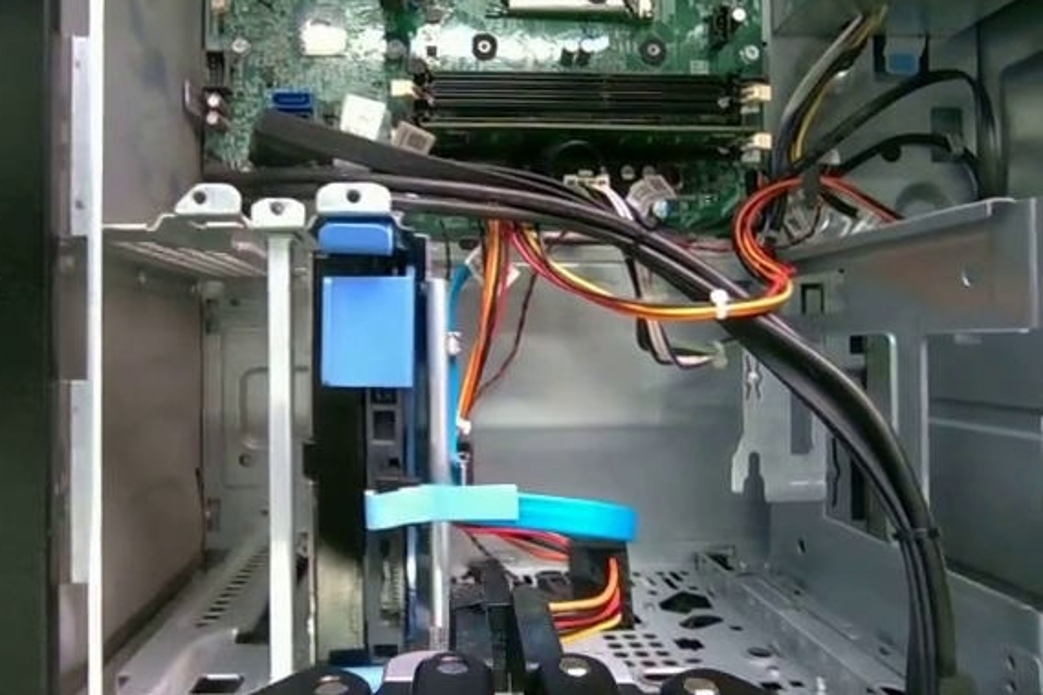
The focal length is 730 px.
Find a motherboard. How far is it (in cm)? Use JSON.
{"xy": [556, 26], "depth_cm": 31.7}
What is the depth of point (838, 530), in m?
0.27
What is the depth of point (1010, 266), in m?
0.19
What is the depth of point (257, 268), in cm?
27.0
